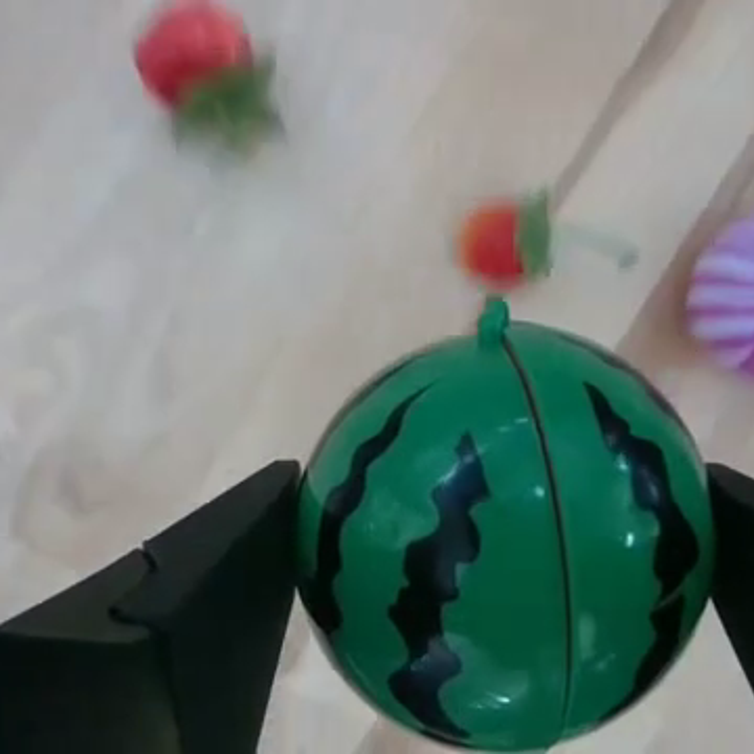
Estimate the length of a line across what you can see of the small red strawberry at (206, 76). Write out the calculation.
Actual size: about 2.9 cm
Opposite edges: (167, 105), (250, 45)
Apparent size = sqrt((250 - 167)^2 + (105 - 45)^2) = 102 px
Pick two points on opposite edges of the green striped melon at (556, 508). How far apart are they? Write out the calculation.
Actual size: about 5.7 cm
Opposite edges: (327, 648), (685, 430)
Apparent size = sqrt((685 - 327)^2 + (648 - 430)^2) = 419 px
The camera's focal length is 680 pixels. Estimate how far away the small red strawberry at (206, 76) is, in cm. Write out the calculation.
Depth = focal length * actual size / apparent size = 680 * 2.9 / 102 = 19.3 cm
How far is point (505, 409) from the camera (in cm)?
8.5
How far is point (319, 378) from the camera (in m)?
0.221
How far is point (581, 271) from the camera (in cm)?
22.6
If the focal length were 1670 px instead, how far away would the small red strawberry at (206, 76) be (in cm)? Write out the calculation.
Depth = focal length * actual size / apparent size = 1670 * 2.9 / 102 = 47.5 cm
